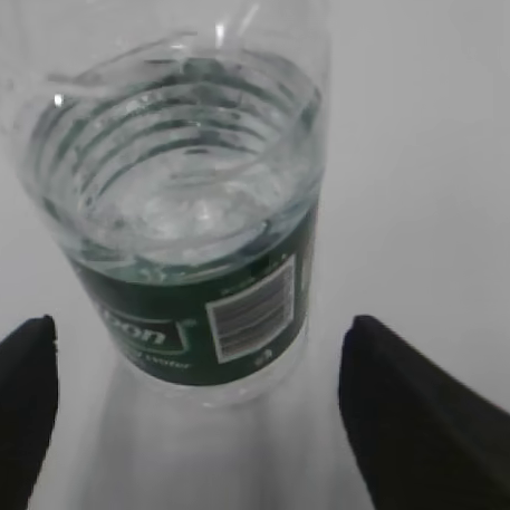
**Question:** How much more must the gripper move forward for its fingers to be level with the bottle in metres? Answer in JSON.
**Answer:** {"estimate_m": 0.109}

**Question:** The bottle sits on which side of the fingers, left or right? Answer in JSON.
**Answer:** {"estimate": "left"}

